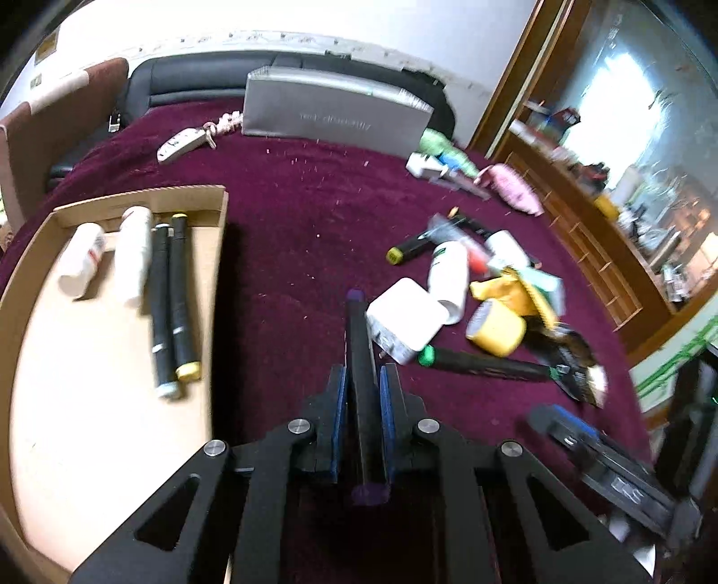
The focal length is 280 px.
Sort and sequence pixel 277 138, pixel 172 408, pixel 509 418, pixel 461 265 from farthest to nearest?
pixel 277 138, pixel 461 265, pixel 509 418, pixel 172 408

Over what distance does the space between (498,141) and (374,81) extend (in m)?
0.75

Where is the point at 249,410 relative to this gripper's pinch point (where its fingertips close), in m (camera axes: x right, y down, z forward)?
(-0.064, 0.027, 0.012)

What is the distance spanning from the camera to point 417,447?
0.07 metres

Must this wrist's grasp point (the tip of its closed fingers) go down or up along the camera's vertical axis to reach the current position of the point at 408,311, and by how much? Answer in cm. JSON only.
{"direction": "up", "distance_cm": 3.0}

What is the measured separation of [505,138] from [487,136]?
0.812ft

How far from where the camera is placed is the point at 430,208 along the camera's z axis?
34.2 cm

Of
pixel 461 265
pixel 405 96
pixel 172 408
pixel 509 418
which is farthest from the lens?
pixel 405 96

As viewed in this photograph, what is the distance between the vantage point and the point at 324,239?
245 mm

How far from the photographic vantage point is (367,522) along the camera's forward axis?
0.393ft

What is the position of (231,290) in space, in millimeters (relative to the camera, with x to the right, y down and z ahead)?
(-94, -10, 186)

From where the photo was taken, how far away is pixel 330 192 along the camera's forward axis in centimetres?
29.6

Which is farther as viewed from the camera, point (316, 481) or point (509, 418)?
point (509, 418)

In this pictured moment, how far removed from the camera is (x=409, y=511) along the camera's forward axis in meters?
0.13

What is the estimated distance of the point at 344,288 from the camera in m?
0.22

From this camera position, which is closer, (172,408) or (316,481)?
(316,481)

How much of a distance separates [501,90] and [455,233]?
160.0 centimetres

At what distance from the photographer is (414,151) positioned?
1.354ft

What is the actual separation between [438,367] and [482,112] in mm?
1979

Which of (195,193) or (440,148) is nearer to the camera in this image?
(195,193)

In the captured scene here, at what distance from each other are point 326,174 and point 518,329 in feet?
0.93

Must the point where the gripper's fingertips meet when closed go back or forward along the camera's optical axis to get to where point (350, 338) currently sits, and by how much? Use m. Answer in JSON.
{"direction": "forward", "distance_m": 0.022}

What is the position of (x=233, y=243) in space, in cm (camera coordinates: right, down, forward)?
(-10.8, -5.2, 21.3)

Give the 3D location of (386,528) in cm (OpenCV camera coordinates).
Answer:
(1.5, 12.9, 11.9)

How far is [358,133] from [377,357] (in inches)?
14.15

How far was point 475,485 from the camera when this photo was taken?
0.169 ft

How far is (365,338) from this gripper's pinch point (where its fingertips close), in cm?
2.5
